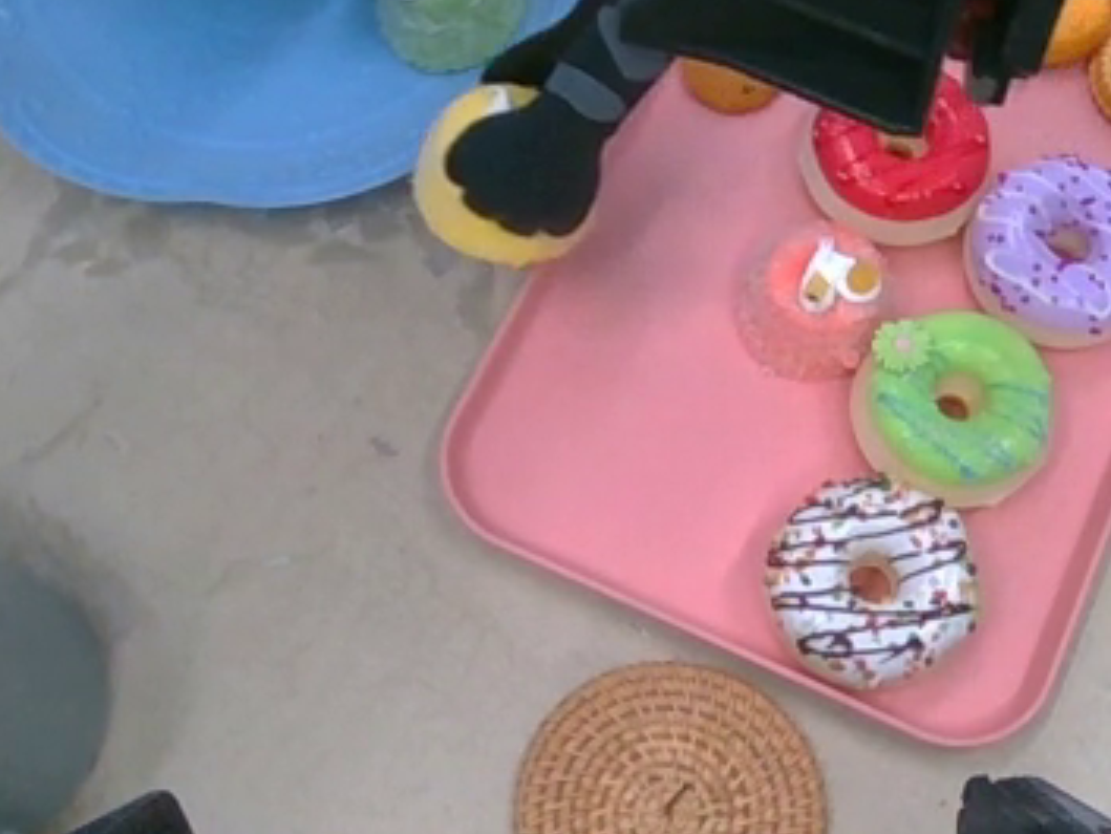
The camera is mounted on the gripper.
The real-world distance between the pink cupcake @ <807, 306> and the green doughnut @ <955, 382> is approximately 6 cm.
To fit around the green doughnut @ <955, 382>, the fingers should spread 6 cm.
The pink cupcake @ <807, 306> measures 5 cm across.
In camera coordinates, the purple doughnut @ <1065, 297> has a depth of 46 cm.
Along the camera's viewing axis, the pink cupcake @ <807, 306> is 46 cm out.
